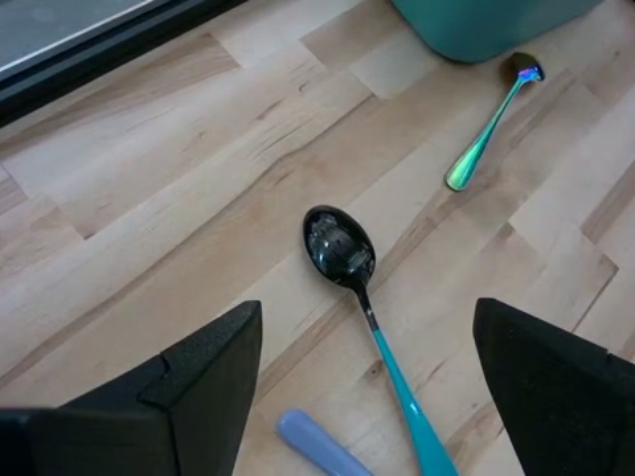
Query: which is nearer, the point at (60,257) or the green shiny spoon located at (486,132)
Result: the point at (60,257)
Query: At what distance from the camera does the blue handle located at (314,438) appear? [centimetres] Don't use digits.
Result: twenty-four centimetres
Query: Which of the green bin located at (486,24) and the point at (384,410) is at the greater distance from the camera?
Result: the green bin located at (486,24)
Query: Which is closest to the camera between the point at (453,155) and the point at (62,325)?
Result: the point at (62,325)
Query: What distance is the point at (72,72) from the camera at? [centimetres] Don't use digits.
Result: twenty-nine centimetres
